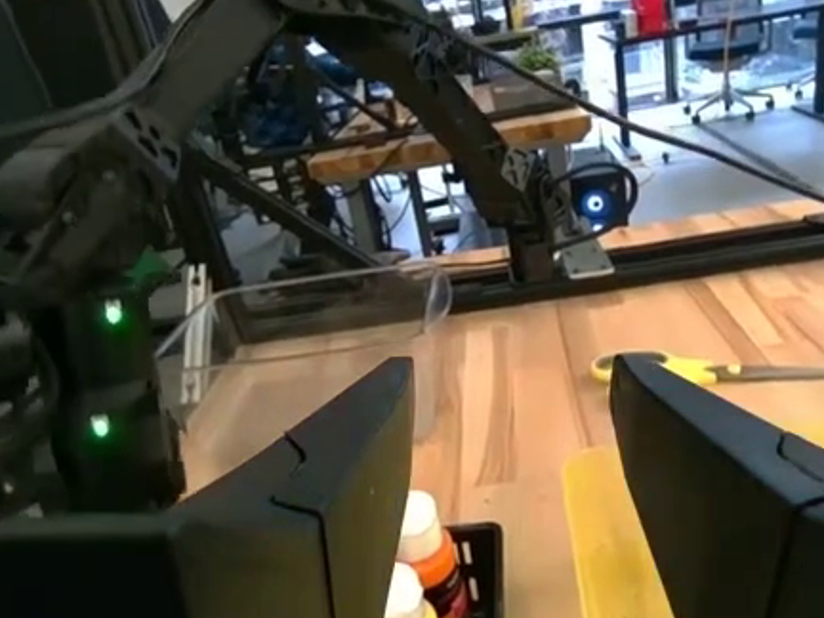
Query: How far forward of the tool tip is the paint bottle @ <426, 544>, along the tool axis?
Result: 136 millimetres in the pointing direction.
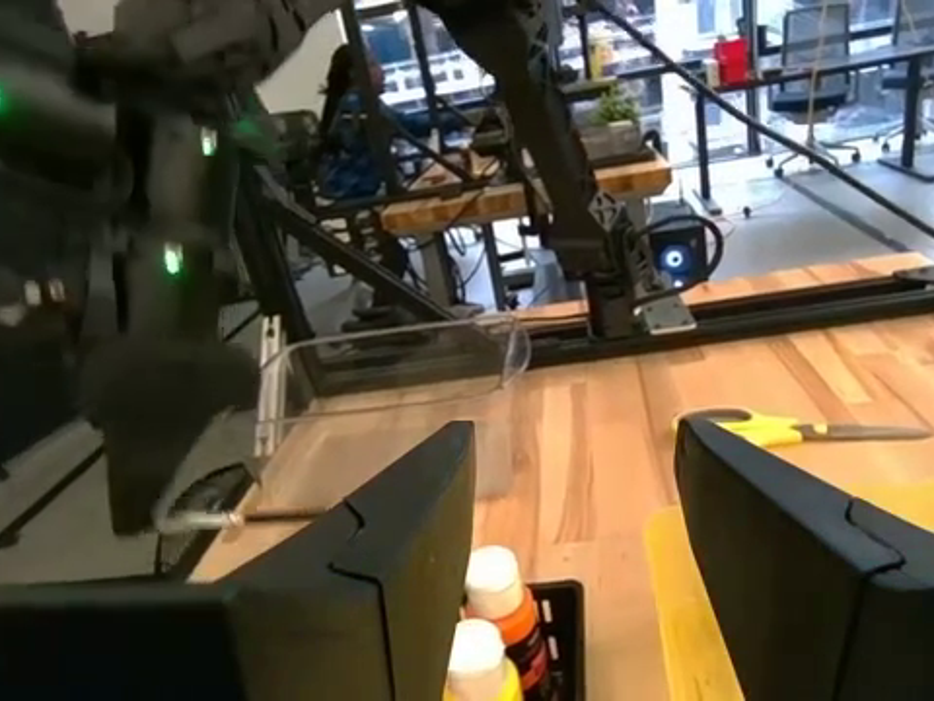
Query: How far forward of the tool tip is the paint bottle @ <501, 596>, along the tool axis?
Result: 138 millimetres in the pointing direction.
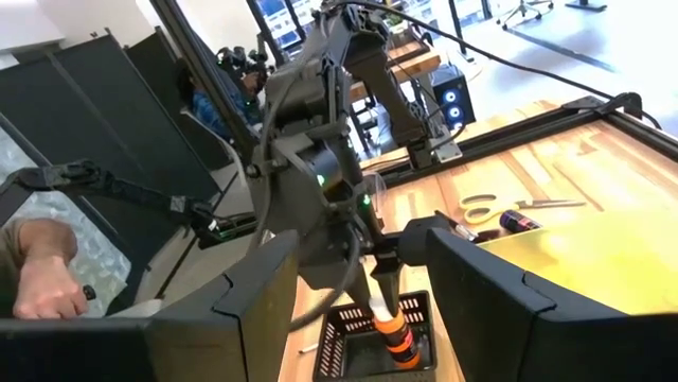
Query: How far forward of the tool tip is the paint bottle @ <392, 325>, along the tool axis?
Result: 213 millimetres in the pointing direction.
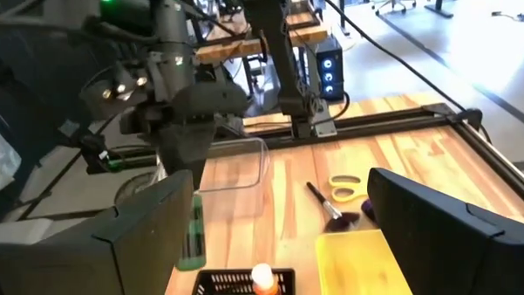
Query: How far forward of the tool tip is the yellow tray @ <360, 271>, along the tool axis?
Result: 254 millimetres in the pointing direction.
